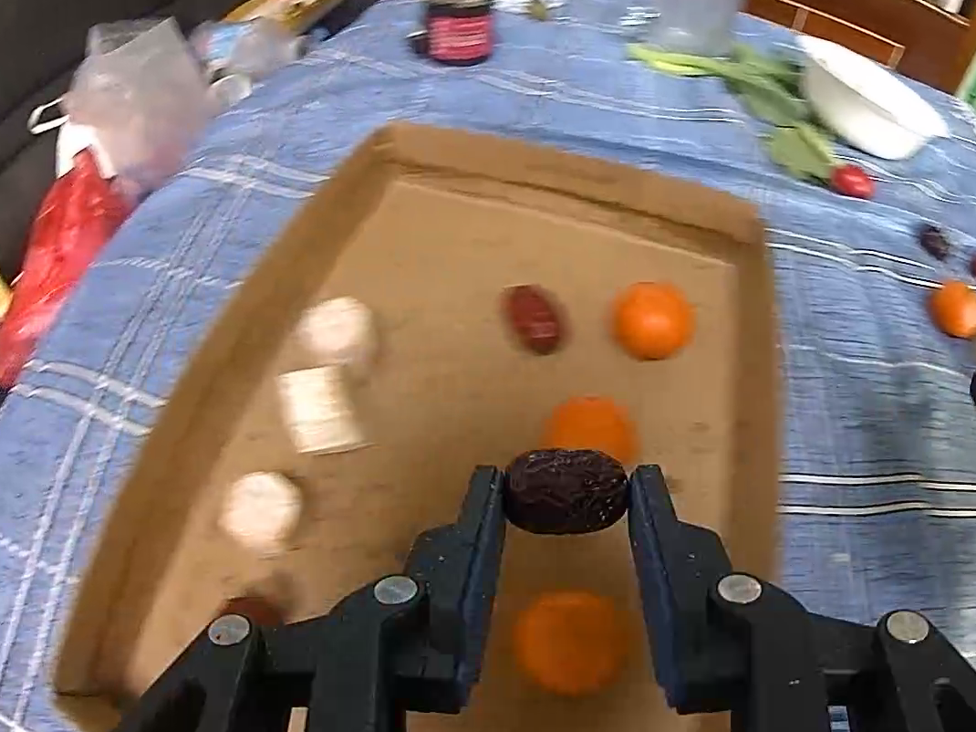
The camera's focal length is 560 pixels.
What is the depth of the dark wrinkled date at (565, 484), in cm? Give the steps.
Physical size: about 1.9 cm
Opposite edges: (565, 449), (565, 536)
Size in pixels = 536 - 449 = 87 px
Distance from the camera = focal length * physical size / size in pixels = 560 * 1.9 / 87 = 12.2 cm
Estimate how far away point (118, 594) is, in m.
0.125
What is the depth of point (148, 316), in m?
0.208
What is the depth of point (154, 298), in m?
0.214
